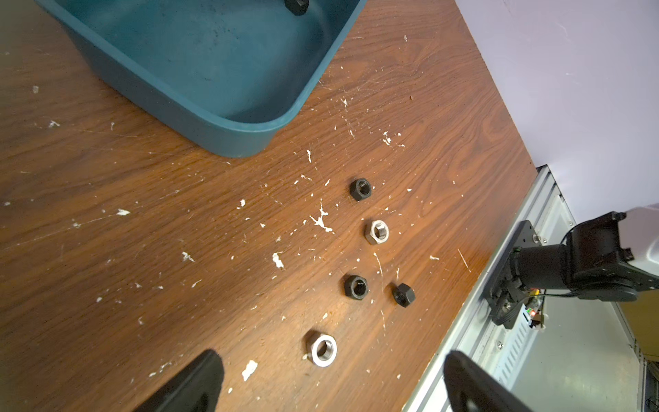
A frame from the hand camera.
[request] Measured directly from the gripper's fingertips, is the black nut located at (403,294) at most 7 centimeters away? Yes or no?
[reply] No
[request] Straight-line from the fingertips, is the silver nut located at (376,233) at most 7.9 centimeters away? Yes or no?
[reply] No
